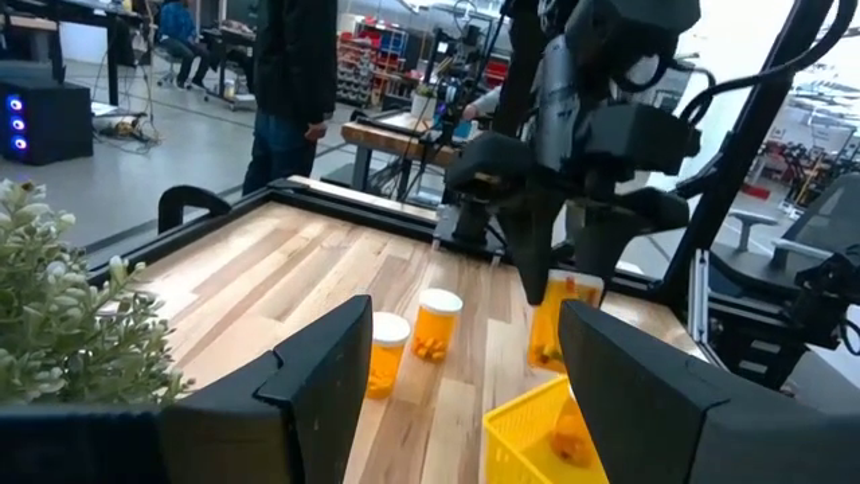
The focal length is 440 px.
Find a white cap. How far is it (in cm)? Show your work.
Pixel: (440, 301)
Edges: (419, 297), (463, 306)
Size in the image = √((463 - 419)² + (306 - 297)²) = 45 px
True size ≈ 4.6 cm
Depth = focal length × true size / size in the image = 440 × 4.6 / 45 = 45.0 cm
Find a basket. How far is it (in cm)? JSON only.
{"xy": [524, 463], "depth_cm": 29.6}
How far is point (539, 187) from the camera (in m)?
0.281
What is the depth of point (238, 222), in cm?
67.8
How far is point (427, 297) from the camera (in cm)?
45.3
